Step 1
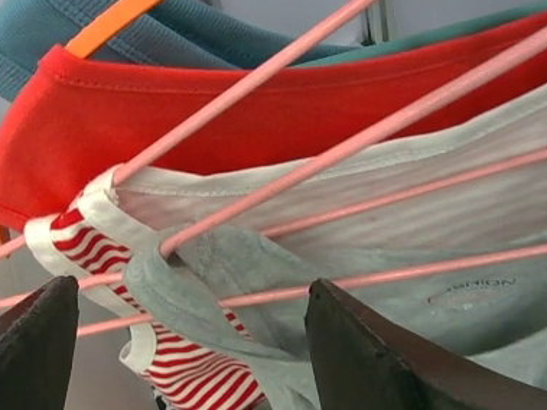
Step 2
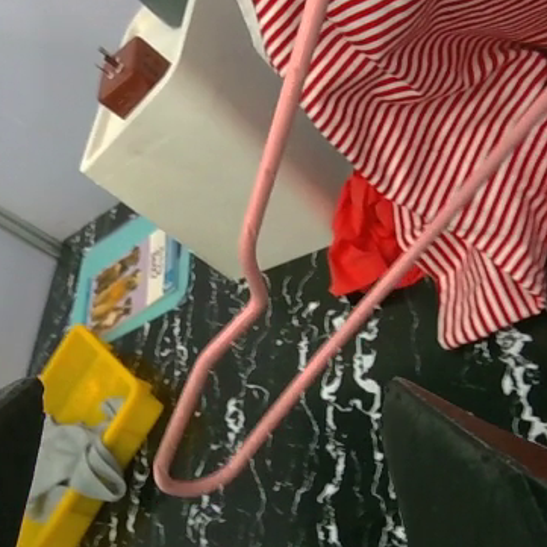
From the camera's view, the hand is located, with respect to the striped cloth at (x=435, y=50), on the left.
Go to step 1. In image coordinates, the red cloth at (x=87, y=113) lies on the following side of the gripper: left.
